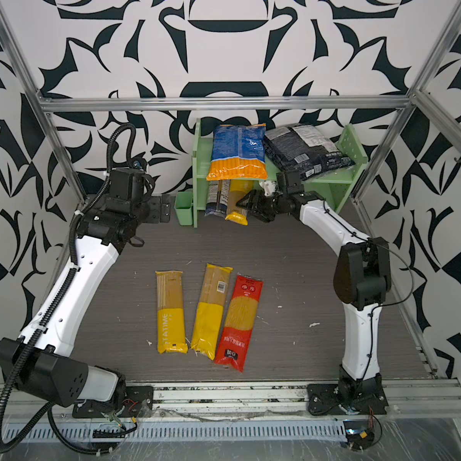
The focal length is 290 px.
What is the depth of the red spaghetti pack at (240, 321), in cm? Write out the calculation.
Edge pixels: (229, 366), (251, 276)
Real size ≈ 28.1 cm
Size in the image = √((251 - 229)² + (366 - 276)²) = 93 px
Depth = focal length · real size / size in the image = 290 · 28.1 / 93 = 87.6 cm
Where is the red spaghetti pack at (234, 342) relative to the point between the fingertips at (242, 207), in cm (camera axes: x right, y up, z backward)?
-4.1, -39.0, 15.3
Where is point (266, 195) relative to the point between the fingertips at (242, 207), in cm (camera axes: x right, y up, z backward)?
6.2, 3.2, 7.6
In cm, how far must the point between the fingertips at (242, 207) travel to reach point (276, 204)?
14.5
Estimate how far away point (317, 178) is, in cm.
88.2
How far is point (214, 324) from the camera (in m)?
0.862
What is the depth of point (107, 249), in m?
0.479
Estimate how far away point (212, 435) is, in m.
0.709
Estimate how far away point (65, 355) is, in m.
0.425
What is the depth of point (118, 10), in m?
0.767
